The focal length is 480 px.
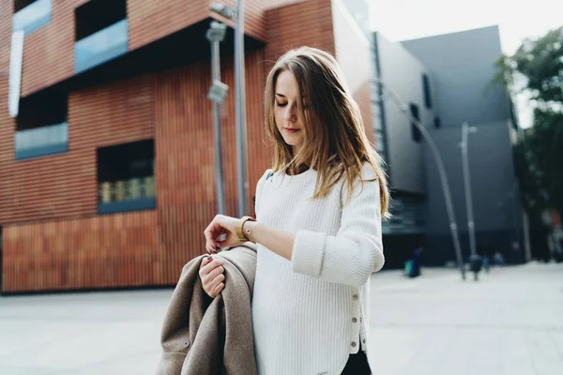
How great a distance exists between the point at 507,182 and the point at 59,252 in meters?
29.1

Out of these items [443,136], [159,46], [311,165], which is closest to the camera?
[311,165]

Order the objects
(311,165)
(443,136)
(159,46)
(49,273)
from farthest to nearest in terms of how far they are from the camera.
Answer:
1. (443,136)
2. (49,273)
3. (159,46)
4. (311,165)

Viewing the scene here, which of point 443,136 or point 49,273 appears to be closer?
point 49,273

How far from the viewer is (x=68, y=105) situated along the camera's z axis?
821 inches

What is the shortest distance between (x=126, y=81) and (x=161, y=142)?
10.6 ft

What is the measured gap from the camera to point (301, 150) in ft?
4.36

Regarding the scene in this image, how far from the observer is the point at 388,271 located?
30.5 meters

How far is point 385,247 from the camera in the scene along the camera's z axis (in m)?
30.5

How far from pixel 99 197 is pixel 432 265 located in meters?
24.6

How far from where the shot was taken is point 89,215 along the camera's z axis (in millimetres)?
19672

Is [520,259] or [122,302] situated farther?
[520,259]

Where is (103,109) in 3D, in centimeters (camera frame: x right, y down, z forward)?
(-743, -328, 1989)

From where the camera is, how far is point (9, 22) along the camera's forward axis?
19.0 meters

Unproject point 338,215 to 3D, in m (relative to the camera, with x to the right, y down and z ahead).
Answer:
(0.15, 0.07, 1.28)

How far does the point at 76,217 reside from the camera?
1988 cm

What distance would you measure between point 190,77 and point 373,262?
18281 millimetres

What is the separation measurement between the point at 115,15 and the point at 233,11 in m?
12.7

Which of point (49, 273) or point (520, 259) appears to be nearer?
point (49, 273)

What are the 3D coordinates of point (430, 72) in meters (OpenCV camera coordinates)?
(12.18, -9.41, 38.97)

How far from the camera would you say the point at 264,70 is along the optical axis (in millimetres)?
17703

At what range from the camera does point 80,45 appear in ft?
62.3

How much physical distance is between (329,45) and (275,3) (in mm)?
3323
